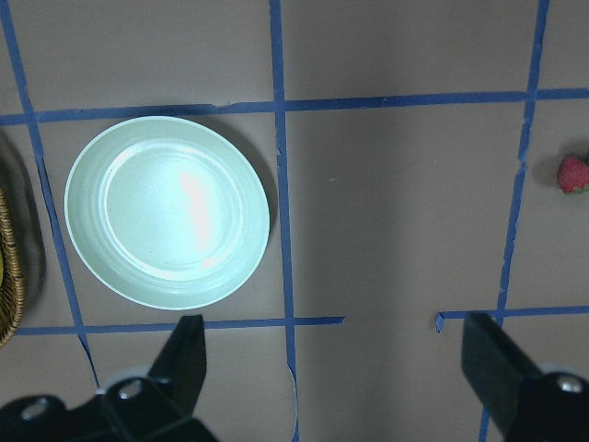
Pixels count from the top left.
Less than 700 mm between the lens and the spot at (245, 285)?
yes
How far into the scene is the spot at (51, 145), counting from the camera in mm?
approximately 417 mm
I'd like the distance from the camera to the spot at (507, 342). [mm]
approximately 121 mm
Between the spot at (245, 285) and the spot at (507, 362), what's the distance in mm?
approximately 375 mm
What is the distance between the camera and the spot at (364, 48) in mm?
approximately 390 mm
What is the direct line distance between the spot at (51, 145) and the spot at (364, 48) in mm?
approximately 313 mm
Can you tell if the spot at (507, 362) is closer to the camera than the spot at (68, 73)?
yes
How much distance separates the camera from the spot at (143, 155) in mm?
approximately 414 mm
